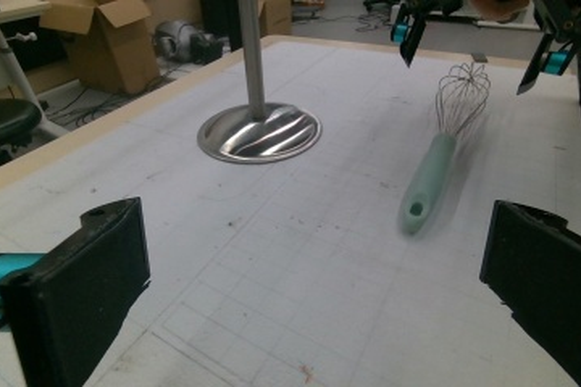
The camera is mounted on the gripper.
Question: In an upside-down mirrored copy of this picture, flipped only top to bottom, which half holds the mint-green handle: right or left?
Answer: right

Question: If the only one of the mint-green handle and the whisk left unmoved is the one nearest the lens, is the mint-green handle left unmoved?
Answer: yes

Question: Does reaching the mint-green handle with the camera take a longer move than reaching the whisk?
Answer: no

